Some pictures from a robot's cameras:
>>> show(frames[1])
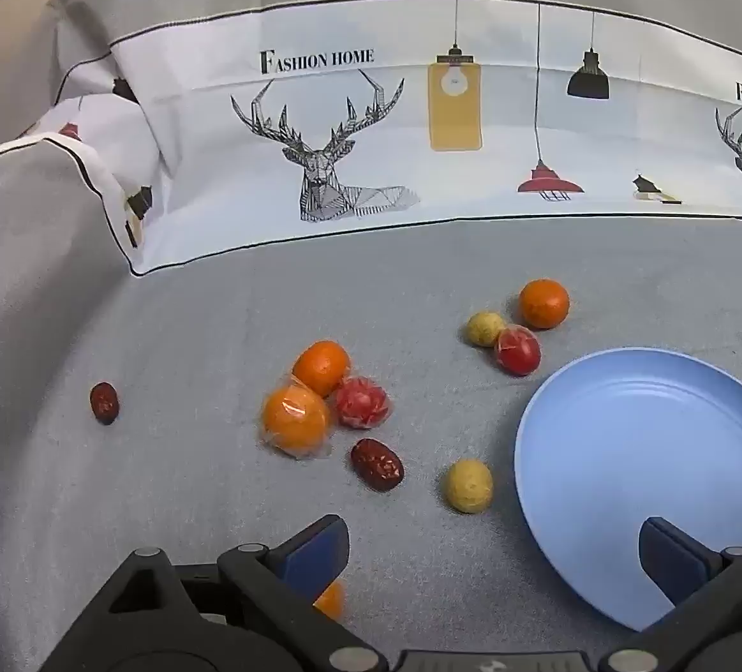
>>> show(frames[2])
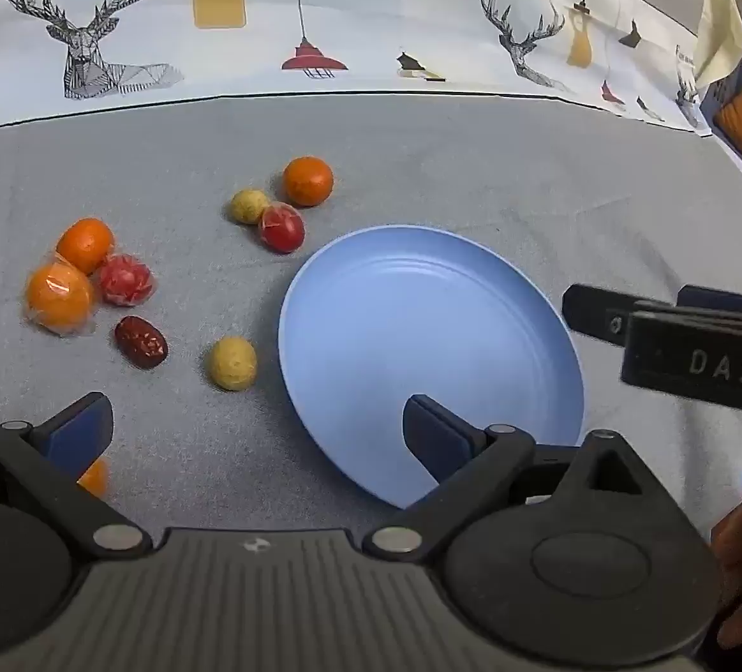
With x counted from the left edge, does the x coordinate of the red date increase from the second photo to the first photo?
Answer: yes
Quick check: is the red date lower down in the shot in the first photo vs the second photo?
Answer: yes
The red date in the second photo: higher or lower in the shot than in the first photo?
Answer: higher
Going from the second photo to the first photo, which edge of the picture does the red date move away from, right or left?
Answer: left
